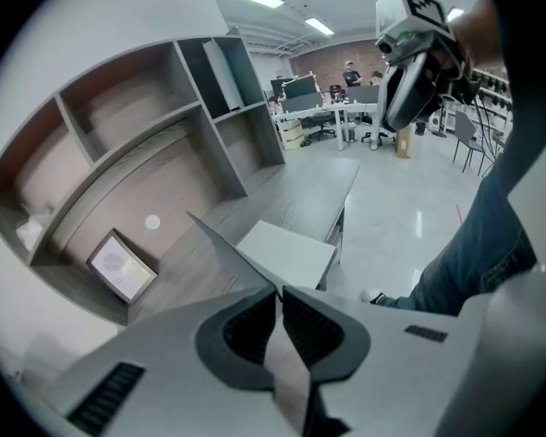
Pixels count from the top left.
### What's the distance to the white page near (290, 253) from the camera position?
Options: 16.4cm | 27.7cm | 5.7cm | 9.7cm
27.7cm

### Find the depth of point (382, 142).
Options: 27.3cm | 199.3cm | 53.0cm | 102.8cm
199.3cm

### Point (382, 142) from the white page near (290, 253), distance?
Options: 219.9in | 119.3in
119.3in

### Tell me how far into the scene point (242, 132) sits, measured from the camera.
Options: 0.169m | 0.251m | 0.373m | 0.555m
0.555m

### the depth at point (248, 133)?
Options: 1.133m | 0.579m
0.579m

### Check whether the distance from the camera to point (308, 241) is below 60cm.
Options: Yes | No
Yes

